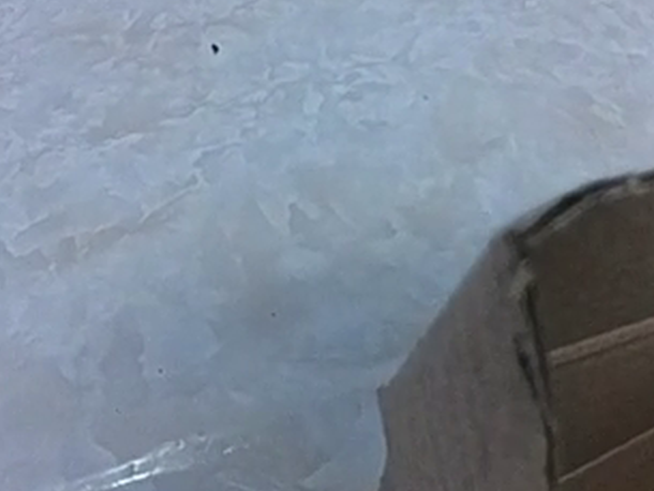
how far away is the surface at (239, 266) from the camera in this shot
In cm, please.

Approx. 26.1 cm.

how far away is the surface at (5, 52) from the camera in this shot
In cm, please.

Approx. 32.6 cm.

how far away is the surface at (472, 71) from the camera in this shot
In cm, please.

Approx. 32.4 cm.

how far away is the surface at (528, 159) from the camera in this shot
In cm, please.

Approx. 29.4 cm.

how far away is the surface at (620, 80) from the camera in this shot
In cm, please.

Approx. 32.7 cm.

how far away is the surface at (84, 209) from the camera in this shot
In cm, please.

Approx. 27.4 cm.

